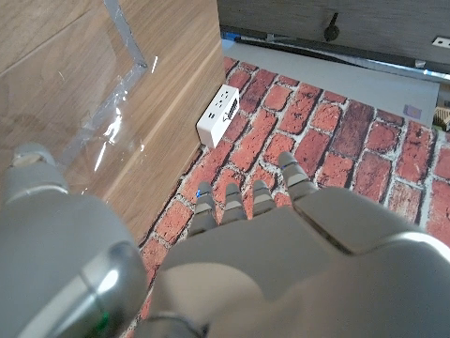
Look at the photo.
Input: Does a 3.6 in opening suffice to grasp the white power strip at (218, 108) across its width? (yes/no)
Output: yes
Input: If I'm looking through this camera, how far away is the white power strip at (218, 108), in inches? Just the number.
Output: 20.2
